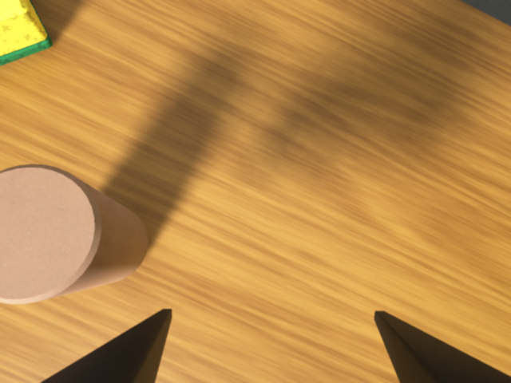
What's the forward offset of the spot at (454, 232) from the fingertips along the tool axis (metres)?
About 0.082 m along the axis.
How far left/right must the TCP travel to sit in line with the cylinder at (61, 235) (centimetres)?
Best guess: 6.3 cm to the left.
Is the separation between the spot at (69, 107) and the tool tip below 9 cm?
Nope.
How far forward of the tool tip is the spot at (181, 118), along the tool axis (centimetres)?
9.5 cm more.
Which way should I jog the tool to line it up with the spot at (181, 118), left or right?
Should be left.
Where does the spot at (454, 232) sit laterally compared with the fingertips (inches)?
It comes to 4.7 in to the right.
